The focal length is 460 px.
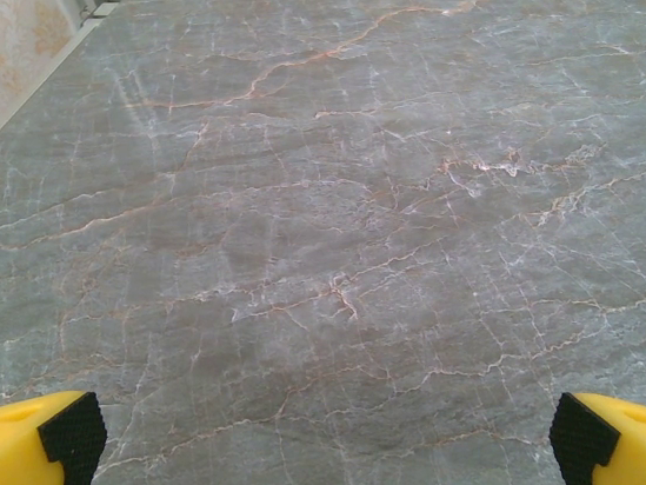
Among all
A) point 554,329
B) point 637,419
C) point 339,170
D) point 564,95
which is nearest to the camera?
point 637,419

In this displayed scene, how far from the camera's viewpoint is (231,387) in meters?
0.171

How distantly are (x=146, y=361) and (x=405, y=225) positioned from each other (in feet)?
0.408

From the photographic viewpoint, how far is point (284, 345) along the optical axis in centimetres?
18.0

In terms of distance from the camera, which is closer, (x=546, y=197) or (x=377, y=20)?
(x=546, y=197)

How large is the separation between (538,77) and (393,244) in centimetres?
15.6

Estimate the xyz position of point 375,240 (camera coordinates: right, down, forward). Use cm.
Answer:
(2.4, -0.1, 20.9)

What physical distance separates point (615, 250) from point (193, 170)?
205 millimetres

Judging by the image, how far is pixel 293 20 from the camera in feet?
1.122

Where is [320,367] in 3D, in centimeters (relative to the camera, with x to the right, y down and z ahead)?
(-0.1, 4.7, 17.3)

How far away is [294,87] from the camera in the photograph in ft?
0.945

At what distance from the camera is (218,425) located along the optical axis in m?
0.163

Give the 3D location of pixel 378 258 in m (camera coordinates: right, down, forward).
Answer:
(0.024, 0.007, 0.203)

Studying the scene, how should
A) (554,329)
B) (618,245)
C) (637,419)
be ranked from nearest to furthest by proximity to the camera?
(637,419)
(554,329)
(618,245)

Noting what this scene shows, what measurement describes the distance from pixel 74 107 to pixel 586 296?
0.305 metres

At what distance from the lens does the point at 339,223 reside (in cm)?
21.6

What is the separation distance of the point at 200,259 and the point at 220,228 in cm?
1.9

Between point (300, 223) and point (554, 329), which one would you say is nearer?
point (554, 329)

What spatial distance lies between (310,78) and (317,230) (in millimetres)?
126

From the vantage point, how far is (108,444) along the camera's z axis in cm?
16.1

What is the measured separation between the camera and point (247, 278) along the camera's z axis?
0.201 meters

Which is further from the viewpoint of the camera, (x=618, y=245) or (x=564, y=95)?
(x=564, y=95)

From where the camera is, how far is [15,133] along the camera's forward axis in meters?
0.280
